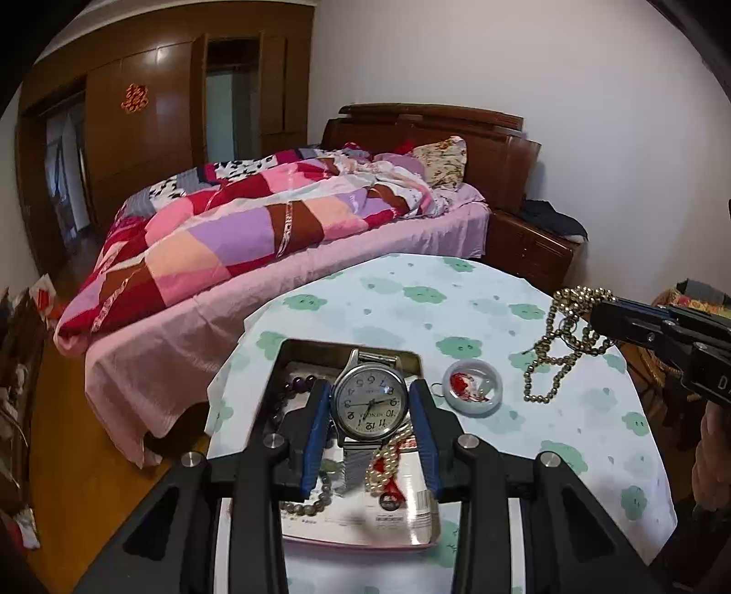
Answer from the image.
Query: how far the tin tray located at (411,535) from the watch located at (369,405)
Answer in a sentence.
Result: A string stretched from the tin tray located at (411,535) to the watch located at (369,405) would measure 15.6 cm.
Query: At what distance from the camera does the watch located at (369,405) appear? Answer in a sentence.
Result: From the lens, the watch located at (369,405) is about 11.5 cm away.
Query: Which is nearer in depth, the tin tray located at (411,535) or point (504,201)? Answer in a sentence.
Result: Depth-wise, of the tin tray located at (411,535) and point (504,201), the nearer is the tin tray located at (411,535).
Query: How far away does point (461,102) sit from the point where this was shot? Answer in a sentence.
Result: From where the picture was taken, point (461,102) is about 150.7 cm away.
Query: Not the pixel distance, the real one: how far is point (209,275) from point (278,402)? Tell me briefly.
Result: The distance separating point (209,275) and point (278,402) is roughly 57.7 cm.
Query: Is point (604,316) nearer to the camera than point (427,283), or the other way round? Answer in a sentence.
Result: Between point (427,283) and point (604,316), the one closer to the camera is point (604,316).
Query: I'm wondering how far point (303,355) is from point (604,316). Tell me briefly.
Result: Point (604,316) and point (303,355) sit about 28.3 cm from each other.
